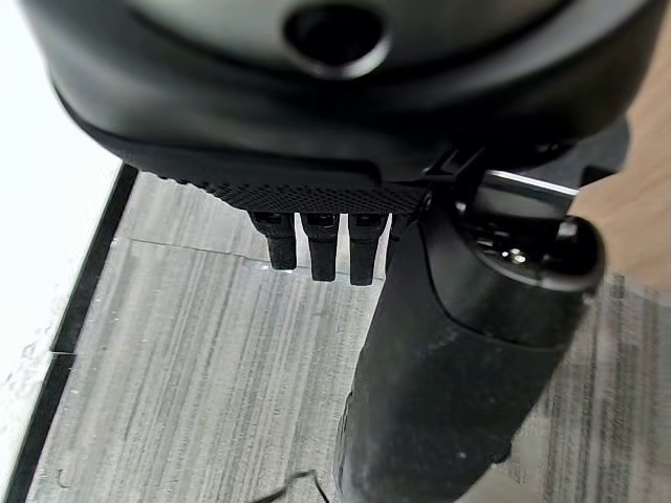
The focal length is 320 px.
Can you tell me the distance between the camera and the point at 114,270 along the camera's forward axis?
73.6 cm

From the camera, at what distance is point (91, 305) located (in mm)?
722

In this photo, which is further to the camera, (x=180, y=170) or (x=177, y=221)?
(x=177, y=221)

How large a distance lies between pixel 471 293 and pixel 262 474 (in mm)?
698

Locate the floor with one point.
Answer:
(200, 357)

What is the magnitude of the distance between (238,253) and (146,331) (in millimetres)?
257

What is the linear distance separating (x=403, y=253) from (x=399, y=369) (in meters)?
0.03

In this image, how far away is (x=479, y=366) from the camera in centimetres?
7.4

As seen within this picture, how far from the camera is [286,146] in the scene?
0.06m

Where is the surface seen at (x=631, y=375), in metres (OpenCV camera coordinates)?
(0.481, 0.193, 0.542)

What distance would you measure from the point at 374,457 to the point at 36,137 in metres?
0.83

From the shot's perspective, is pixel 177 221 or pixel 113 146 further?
pixel 177 221

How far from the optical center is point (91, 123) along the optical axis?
0.191 ft

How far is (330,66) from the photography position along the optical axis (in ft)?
0.16

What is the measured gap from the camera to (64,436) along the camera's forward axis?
666 millimetres

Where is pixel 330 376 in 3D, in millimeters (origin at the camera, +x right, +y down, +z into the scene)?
(-38, 226, 634)

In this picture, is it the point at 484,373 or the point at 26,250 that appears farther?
the point at 26,250

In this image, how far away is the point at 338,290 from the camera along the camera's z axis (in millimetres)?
676
